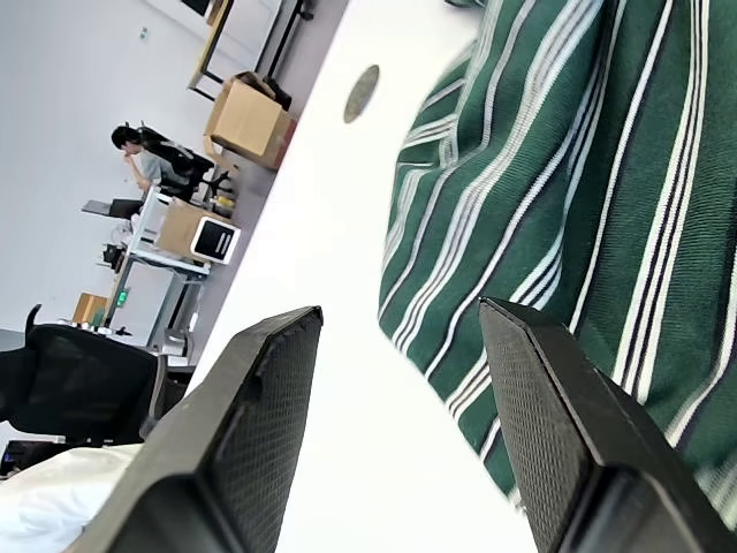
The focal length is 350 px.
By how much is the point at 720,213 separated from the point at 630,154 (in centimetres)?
3.6

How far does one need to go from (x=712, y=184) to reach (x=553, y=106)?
63mm

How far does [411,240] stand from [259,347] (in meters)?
0.136

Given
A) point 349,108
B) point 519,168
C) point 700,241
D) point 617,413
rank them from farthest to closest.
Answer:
point 349,108
point 519,168
point 700,241
point 617,413

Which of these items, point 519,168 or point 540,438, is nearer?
point 540,438

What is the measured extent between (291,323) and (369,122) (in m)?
0.298

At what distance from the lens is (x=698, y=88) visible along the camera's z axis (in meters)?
0.112

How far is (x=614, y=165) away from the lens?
127mm

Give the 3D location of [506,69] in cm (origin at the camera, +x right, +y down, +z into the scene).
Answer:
(5.6, -10.2, 15.7)

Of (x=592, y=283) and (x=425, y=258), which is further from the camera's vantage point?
(x=425, y=258)

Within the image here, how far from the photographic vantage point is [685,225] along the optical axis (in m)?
0.108

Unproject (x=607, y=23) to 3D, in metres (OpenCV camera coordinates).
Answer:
(0.088, -0.106, 0.133)

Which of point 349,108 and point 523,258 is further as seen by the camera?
point 349,108

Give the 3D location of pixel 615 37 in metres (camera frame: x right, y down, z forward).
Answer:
(0.089, -0.098, 0.131)

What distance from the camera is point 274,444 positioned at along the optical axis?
0.068 m

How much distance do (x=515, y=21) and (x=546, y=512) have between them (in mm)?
190

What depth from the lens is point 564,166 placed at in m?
0.136

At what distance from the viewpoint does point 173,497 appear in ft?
0.162

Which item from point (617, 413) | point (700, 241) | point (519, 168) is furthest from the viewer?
point (519, 168)

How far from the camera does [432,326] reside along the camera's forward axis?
0.171 metres

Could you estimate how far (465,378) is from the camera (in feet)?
0.512

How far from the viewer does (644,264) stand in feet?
0.377
